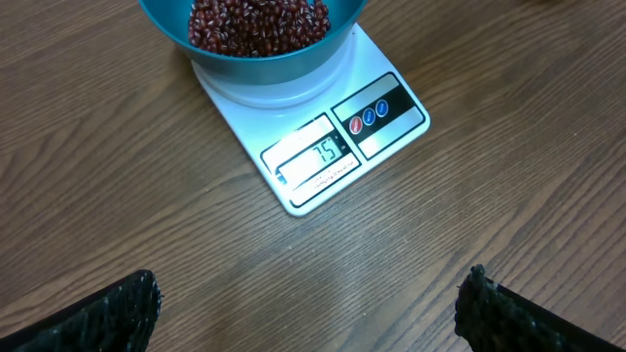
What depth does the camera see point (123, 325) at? Estimated at 80 mm.
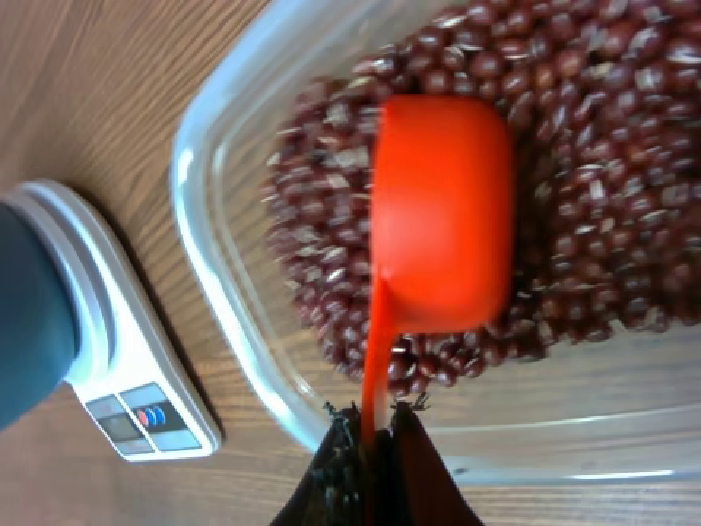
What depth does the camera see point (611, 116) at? Estimated at 98 mm.
